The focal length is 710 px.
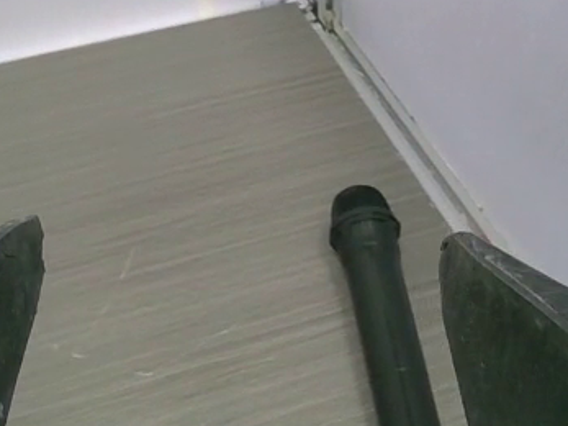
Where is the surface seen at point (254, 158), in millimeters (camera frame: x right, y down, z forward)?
(-26, -47, 601)

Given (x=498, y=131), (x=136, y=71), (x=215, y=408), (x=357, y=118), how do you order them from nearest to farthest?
1. (x=215, y=408)
2. (x=498, y=131)
3. (x=357, y=118)
4. (x=136, y=71)

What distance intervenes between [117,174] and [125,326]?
15.4 cm

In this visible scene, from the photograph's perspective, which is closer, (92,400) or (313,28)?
(92,400)

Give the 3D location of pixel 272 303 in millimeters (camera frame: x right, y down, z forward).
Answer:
(-9, 62, 496)

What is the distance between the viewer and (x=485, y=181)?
54.6 centimetres

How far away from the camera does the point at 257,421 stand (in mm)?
438

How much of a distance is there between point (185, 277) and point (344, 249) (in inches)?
4.62

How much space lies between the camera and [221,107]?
0.649 meters

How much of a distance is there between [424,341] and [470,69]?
0.202m

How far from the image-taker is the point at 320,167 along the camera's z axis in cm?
59.0

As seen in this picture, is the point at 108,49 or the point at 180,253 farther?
the point at 108,49

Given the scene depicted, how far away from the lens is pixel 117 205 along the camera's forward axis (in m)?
0.566

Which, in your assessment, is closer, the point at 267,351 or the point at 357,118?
the point at 267,351

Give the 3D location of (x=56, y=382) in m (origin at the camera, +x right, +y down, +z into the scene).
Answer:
(-0.148, 0.109, 0.458)

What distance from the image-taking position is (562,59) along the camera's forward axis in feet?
1.392

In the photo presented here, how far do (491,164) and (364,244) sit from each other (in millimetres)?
130

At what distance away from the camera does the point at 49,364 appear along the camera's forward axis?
469 mm

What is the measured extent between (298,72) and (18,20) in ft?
0.976

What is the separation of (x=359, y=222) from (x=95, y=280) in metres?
0.195

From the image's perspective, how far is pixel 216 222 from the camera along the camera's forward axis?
0.552 metres

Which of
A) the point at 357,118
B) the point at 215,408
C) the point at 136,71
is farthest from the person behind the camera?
the point at 136,71

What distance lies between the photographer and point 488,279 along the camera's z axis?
0.396 feet
